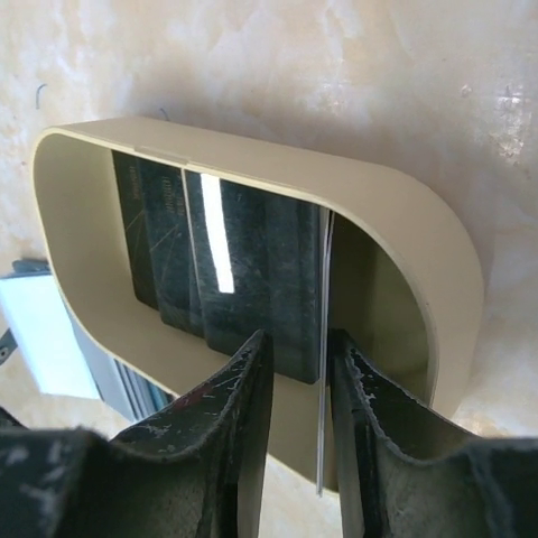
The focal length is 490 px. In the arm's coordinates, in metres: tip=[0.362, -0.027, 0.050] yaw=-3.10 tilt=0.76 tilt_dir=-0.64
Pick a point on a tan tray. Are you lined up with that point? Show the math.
Tan tray: at (444, 258)
Where the gripper would land if it went straight down: (352, 303)
Error right in the image ~ 0.039 m
Error up in the image ~ 0.033 m
Image right, in the arm's axes = (cos(yaw), sin(yaw)) = (cos(-3.10), sin(-3.10)) = (-0.999, -0.042)
Image up, in the arm's axes = (-sin(yaw), cos(yaw)) = (0.042, -0.999)
Move = error right * image right + error up * image up = 0.039 * (-0.999, -0.042) + 0.033 * (0.042, -0.999) = (-0.038, -0.035) m
New position = tip + move = (0.362, -0.027) + (-0.038, -0.035) = (0.324, -0.062) m
Distance to move = sqrt((-0.038)**2 + (-0.035)**2) = 0.052 m
Lined up (within 0.02 m)? 0.052 >= 0.02, so no
